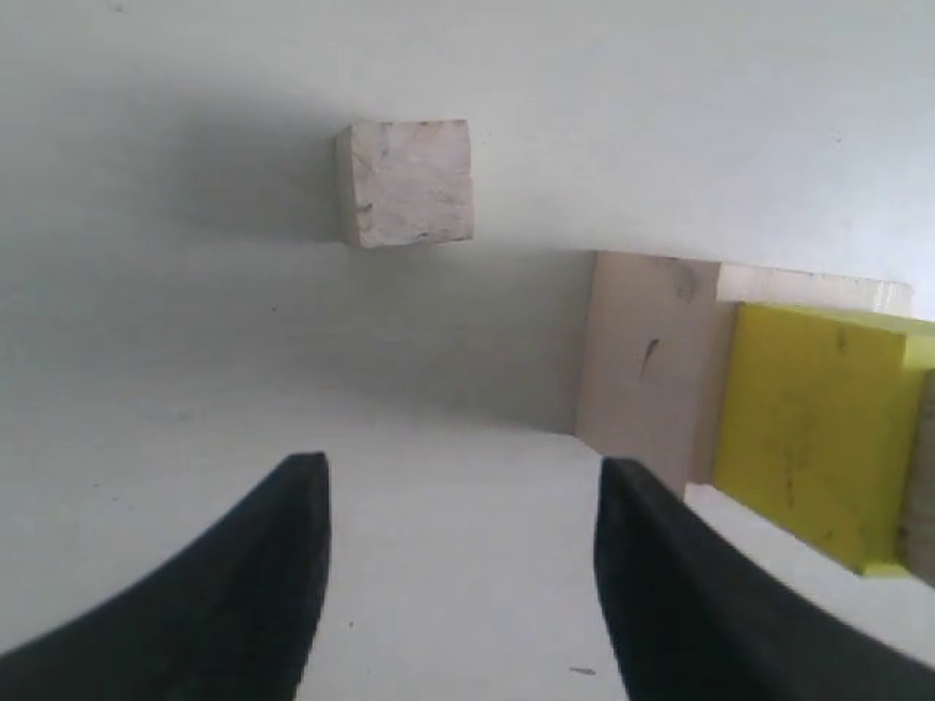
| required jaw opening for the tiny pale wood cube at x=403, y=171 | 44 millimeters |
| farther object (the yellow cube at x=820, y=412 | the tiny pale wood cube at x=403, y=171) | The tiny pale wood cube |
